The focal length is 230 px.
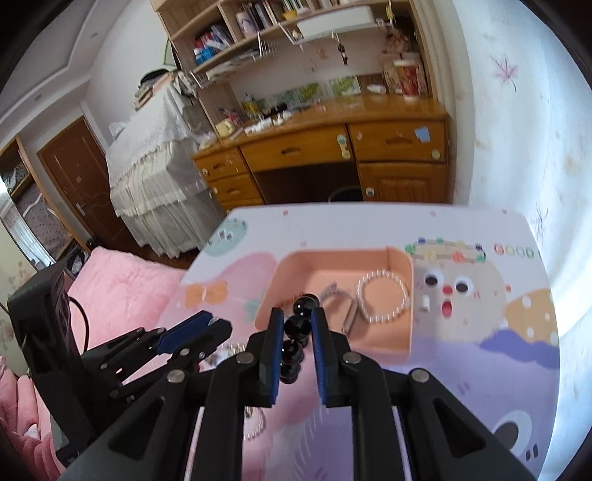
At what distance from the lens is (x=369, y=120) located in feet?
2.008

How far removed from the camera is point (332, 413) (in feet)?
0.643

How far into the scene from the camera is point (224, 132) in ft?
3.324

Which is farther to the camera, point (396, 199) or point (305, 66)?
point (305, 66)

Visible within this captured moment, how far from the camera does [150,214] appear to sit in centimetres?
144.4

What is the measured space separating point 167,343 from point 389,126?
0.773 m

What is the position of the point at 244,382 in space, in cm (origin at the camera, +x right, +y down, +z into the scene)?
(-1.9, 4.5, 7.0)

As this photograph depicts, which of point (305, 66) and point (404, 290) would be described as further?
point (305, 66)

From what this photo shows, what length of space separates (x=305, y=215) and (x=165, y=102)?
1219 mm

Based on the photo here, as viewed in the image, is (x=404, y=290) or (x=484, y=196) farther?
(x=484, y=196)

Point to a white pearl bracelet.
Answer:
(383, 296)

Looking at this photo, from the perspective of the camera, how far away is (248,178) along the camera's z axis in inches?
40.27

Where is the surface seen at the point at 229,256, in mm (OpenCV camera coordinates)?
(-135, 3, 437)

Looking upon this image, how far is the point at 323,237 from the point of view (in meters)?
0.385

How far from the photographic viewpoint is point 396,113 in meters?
0.565

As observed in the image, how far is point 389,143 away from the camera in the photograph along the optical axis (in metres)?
0.648

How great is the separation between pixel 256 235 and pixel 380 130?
54.0 centimetres

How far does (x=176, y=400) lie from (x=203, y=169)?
123.2 cm
